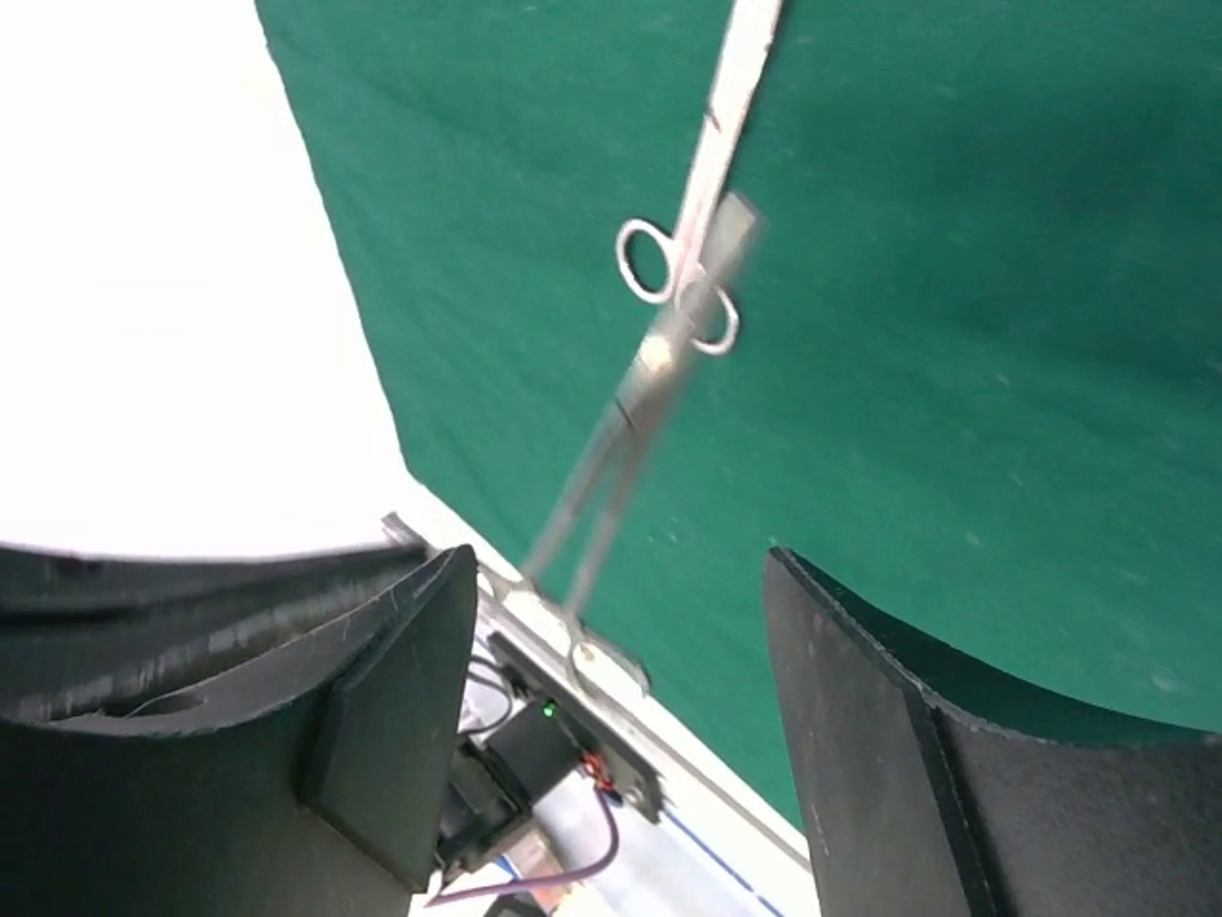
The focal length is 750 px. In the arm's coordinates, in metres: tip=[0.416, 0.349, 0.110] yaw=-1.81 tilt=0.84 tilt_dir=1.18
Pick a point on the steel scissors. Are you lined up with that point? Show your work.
Steel scissors: pixel (694, 224)
Where the gripper would land if lowered straight down: (885, 374)
Error right in the image ≈ -0.066 m
Error up in the image ≈ 0.018 m
Image right, in the arm's axes = (cos(yaw), sin(yaw)) = (cos(-1.81), sin(-1.81)) = (-0.237, -0.972)
Image up, in the arm's axes = (-sin(yaw), cos(yaw)) = (0.972, -0.237)
Move = error right × image right + error up × image up = -0.066 × (-0.237, -0.972) + 0.018 × (0.972, -0.237) = (0.033, 0.060) m
Goal = tip + move = (0.416, 0.349) + (0.033, 0.060) = (0.449, 0.409) m
Length of the move = √(0.033² + 0.060²) = 0.068 m
Lined up (within 0.02 m)? 0.068 ≥ 0.02, so no
